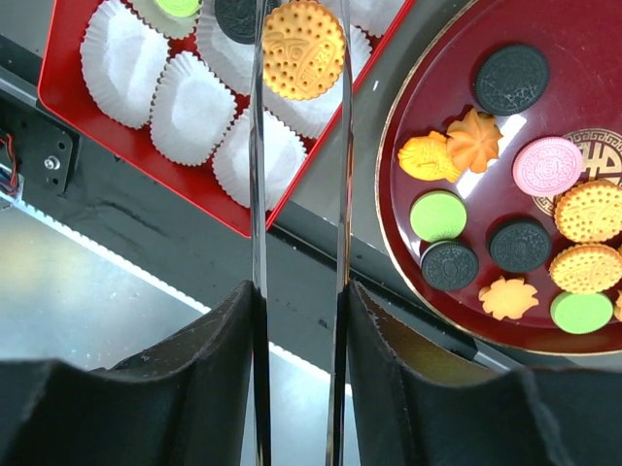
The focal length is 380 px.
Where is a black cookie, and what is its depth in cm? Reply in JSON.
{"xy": [512, 78], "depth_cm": 25.3}
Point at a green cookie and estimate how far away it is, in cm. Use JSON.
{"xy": [439, 213], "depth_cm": 30.7}
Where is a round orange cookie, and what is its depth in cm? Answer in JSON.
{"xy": [303, 34], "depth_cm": 18.0}
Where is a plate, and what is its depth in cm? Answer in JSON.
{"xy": [575, 33], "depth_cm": 24.6}
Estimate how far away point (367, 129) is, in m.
0.30
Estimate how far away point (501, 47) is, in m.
0.26
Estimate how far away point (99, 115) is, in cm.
31.5
